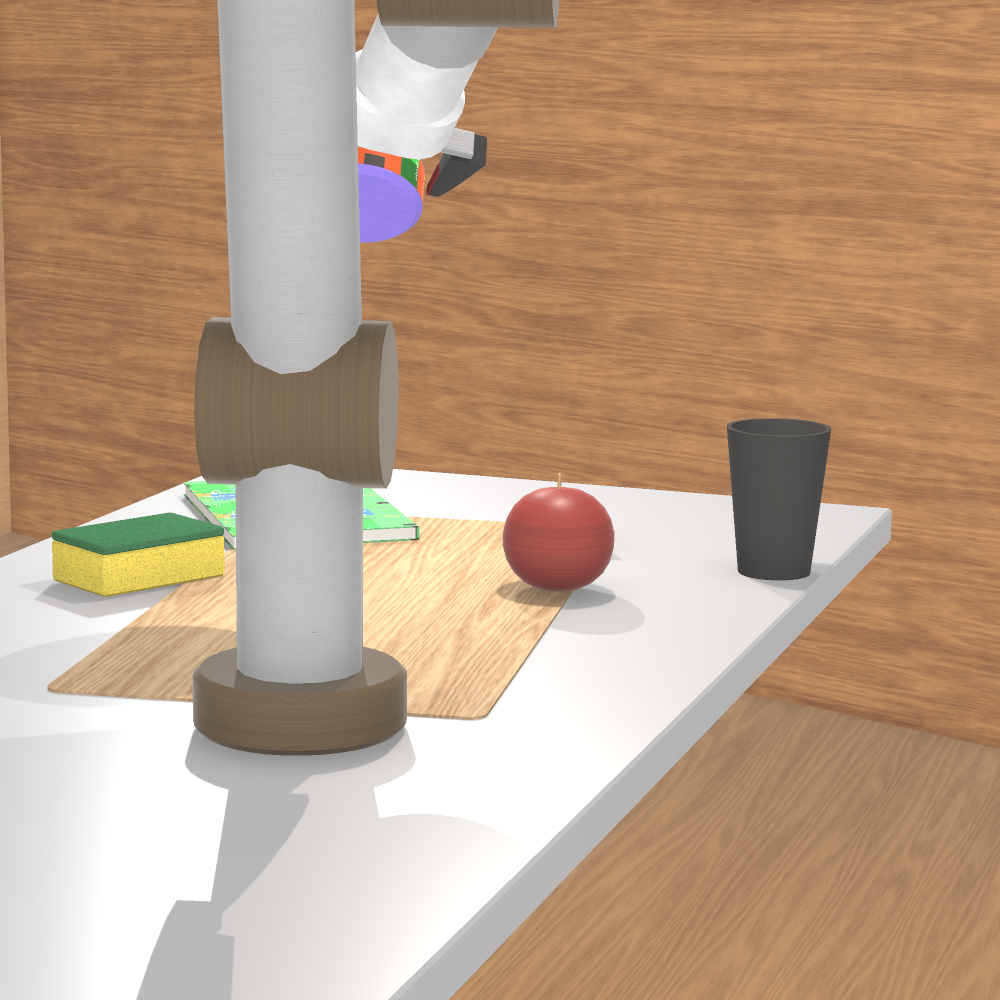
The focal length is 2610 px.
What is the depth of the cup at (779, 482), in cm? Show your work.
True span ≈ 12.2 cm
Edges: (779, 418), (779, 579)
Span in pixels = 579 - 418 = 161 px
Depth = focal length · true span / span in pixels = 2610 · 12.2 / 161 = 197.8 cm
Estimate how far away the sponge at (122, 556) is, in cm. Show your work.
True span ≈ 11.9 cm
Edges: (53, 567), (223, 541)
Span in pixels = √((223 - 53)² + (567 - 541)²) = 172 px
Depth = focal length · true span / span in pixels = 2610 · 11.9 / 172 = 180.6 cm
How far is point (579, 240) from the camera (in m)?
4.697
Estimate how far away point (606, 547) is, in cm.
178.9
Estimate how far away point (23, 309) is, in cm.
568.8
